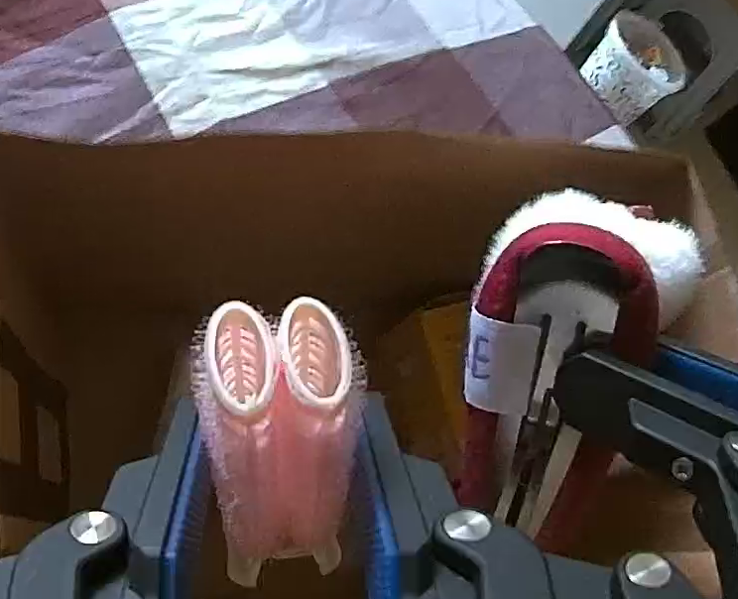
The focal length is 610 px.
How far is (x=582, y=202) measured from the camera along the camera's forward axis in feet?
0.504

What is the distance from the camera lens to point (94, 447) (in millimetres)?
245

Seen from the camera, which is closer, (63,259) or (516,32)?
(63,259)

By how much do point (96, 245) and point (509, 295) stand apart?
0.423 ft

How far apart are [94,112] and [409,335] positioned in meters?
0.212

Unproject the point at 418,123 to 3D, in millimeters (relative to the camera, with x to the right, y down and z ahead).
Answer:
(33, -111, 379)

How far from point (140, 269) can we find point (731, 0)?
5.189 ft

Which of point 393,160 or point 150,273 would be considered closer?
point 393,160

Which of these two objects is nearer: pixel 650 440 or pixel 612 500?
pixel 650 440

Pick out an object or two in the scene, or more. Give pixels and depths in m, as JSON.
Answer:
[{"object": "headband", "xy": [585, 236], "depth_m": 0.131}]

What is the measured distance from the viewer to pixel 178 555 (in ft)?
0.255

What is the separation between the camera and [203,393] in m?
0.089

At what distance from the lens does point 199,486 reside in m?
0.099

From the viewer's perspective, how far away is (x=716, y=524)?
3.56 inches

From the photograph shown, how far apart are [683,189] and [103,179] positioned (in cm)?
19.4

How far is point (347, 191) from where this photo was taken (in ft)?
0.598

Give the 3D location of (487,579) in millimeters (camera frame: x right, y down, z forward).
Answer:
(16, 37, 73)

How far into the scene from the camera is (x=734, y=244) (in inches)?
64.15
